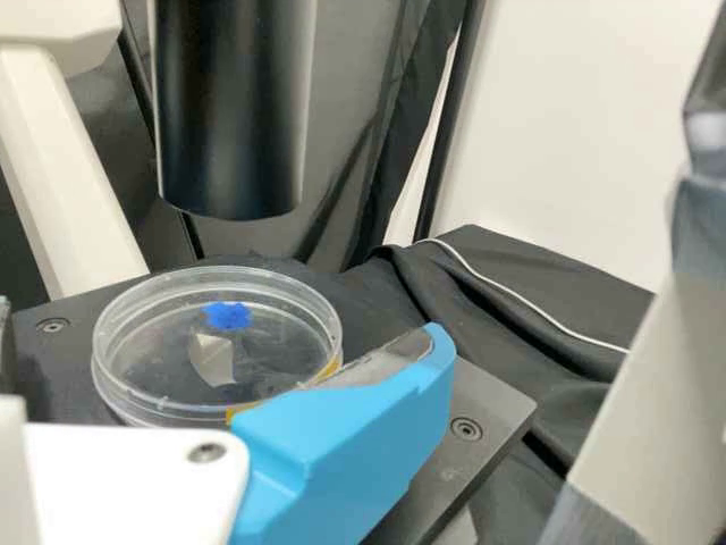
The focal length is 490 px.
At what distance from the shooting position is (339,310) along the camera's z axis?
0.261m

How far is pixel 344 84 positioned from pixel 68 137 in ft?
2.196

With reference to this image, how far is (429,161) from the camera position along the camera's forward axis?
100.8cm

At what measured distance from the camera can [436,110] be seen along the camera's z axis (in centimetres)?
96.4

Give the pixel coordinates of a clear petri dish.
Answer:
(214,397)

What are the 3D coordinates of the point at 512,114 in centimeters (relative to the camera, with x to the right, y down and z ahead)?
(25.2, -27.6, 86.7)

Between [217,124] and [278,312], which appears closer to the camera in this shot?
[217,124]

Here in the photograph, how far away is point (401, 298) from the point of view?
658mm

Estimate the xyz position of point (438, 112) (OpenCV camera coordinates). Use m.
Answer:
(0.137, -0.309, 0.962)

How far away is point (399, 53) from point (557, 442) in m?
0.761

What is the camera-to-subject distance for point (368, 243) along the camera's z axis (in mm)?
1114

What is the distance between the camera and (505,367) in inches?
21.34

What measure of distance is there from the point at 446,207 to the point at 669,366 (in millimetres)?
951

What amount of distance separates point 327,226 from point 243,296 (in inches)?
31.14

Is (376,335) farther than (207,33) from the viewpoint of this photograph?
Yes

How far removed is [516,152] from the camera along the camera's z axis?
0.879 m

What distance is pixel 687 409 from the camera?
0.074 m

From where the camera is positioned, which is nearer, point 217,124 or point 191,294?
point 217,124

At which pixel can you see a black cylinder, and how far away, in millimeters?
(233,114), 136 millimeters
